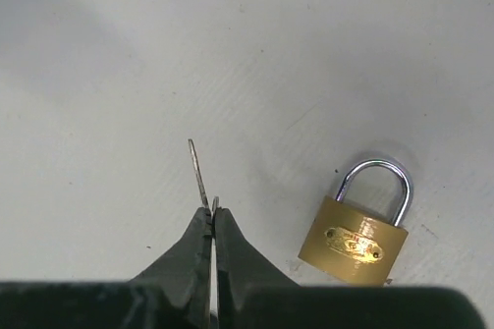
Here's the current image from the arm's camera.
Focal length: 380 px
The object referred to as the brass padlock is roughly 71 mm long.
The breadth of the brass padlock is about 46 mm.
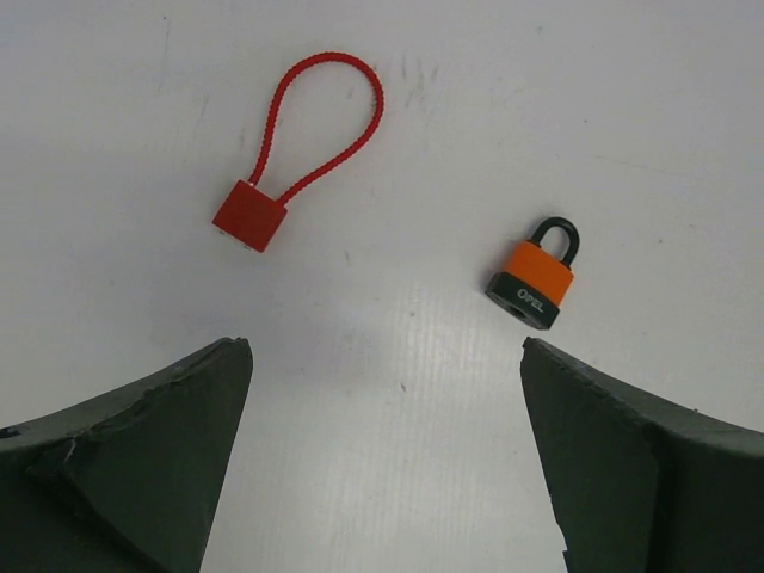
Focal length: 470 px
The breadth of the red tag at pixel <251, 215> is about 32 mm.
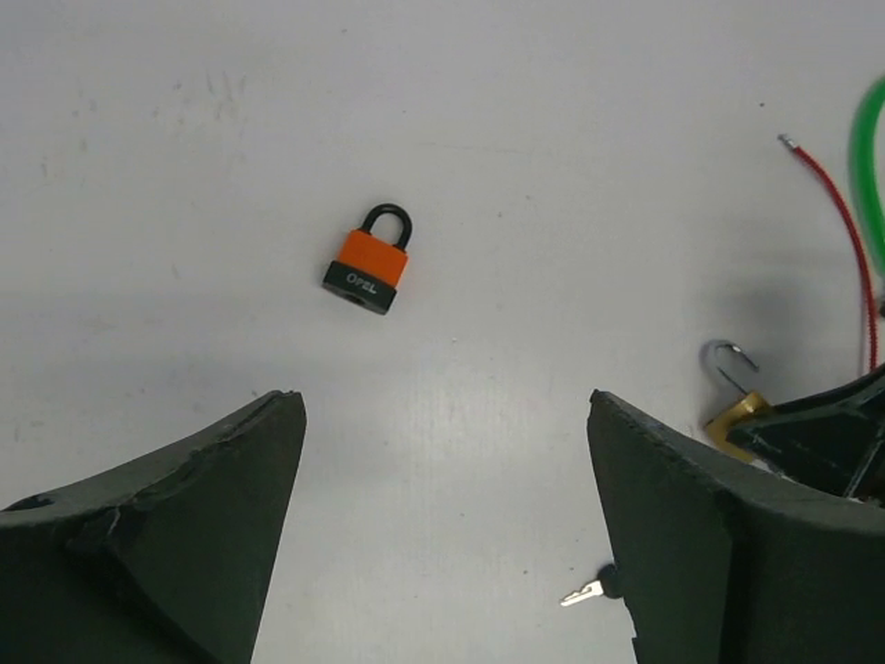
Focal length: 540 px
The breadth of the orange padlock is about 41 mm.
